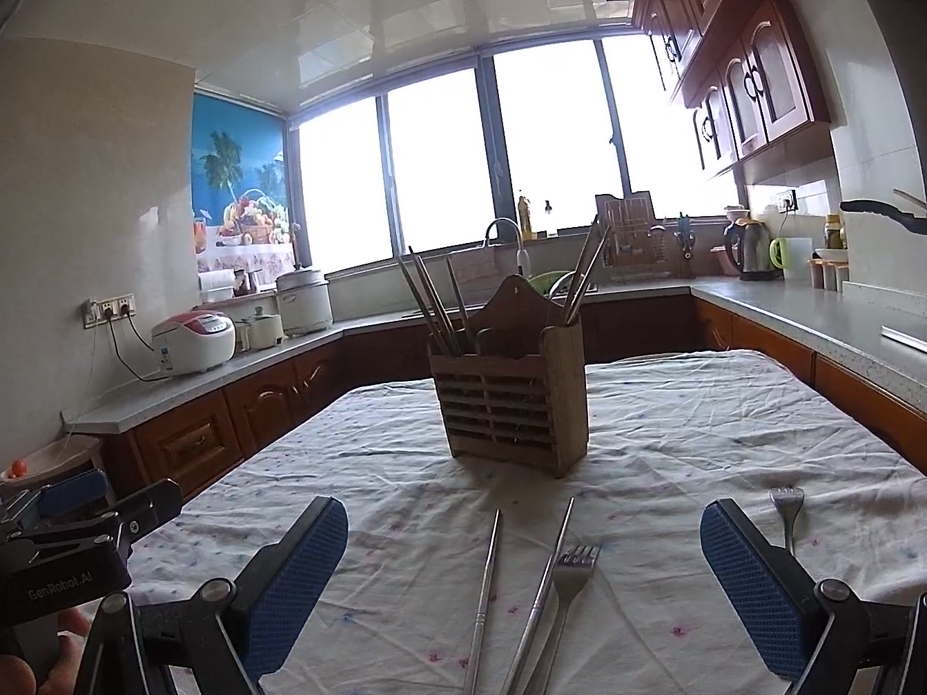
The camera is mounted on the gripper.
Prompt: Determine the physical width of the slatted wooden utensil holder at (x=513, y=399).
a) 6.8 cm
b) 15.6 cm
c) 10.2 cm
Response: b

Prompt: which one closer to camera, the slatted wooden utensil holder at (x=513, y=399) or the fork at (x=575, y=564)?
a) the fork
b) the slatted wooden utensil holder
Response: a

